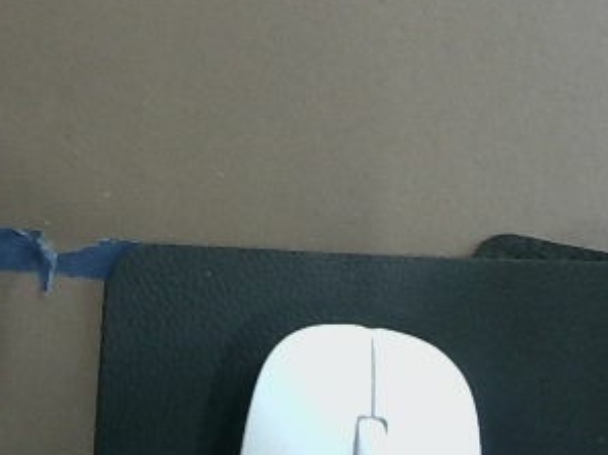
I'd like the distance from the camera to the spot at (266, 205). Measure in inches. 9 in
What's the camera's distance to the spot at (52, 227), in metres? 0.23 m
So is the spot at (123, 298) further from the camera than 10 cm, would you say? Yep
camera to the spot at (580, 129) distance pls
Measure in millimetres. 255 mm
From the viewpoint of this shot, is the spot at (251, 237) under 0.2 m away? Nope
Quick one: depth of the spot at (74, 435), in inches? 9 in
